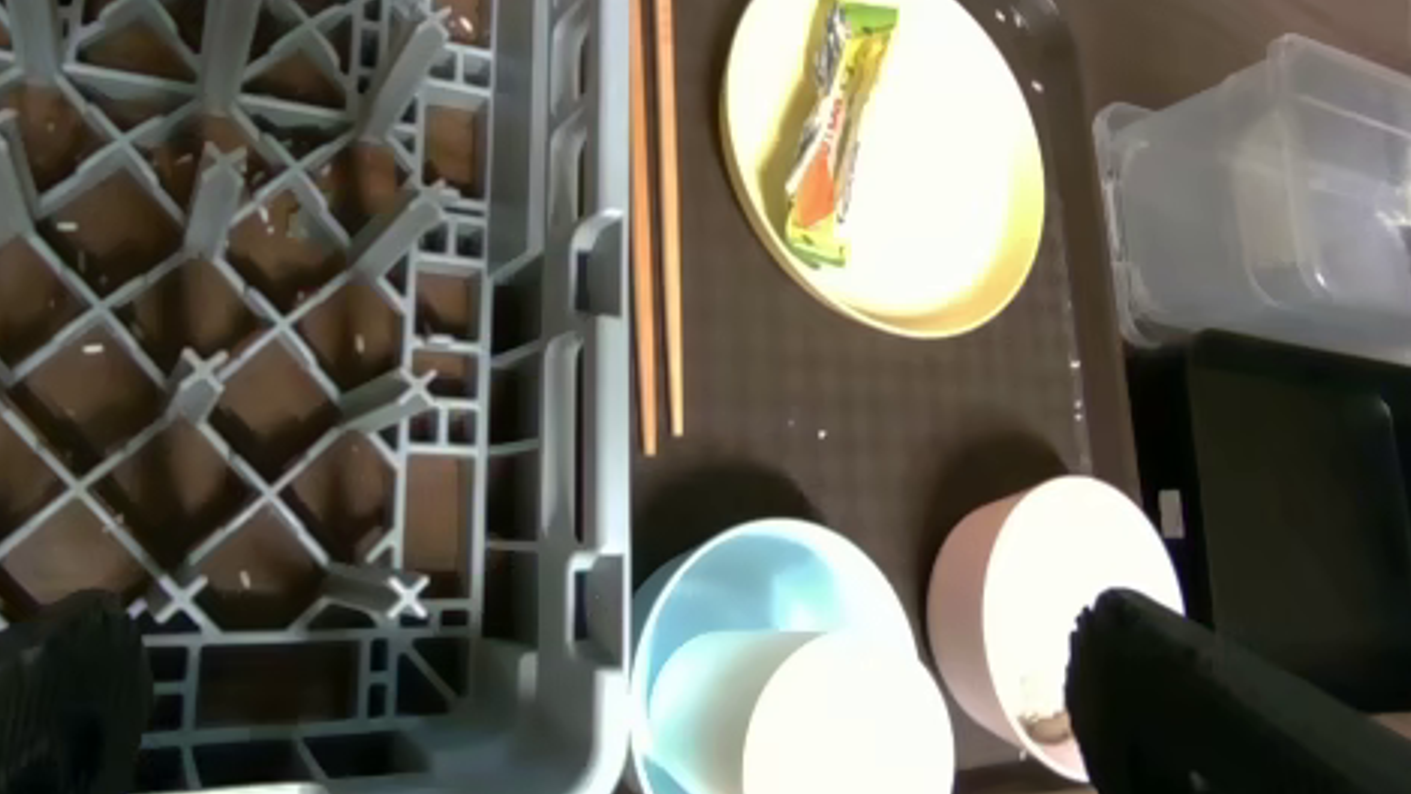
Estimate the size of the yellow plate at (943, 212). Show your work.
Real span: about 18.3 cm
Edges: (748, 12), (1020, 284)
Span in the image = sqrt((1020 - 748)^2 + (284 - 12)^2) = 385 px
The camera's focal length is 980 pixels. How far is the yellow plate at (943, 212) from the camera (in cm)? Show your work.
Depth = focal length * real span / span in the image = 980 * 18.3 / 385 = 46.6 cm
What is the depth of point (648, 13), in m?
0.42
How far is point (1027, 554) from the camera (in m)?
0.41
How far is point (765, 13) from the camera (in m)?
0.44
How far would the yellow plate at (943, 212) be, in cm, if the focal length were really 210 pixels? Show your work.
Depth = focal length * real span / span in the image = 210 * 18.3 / 385 = 10.0 cm
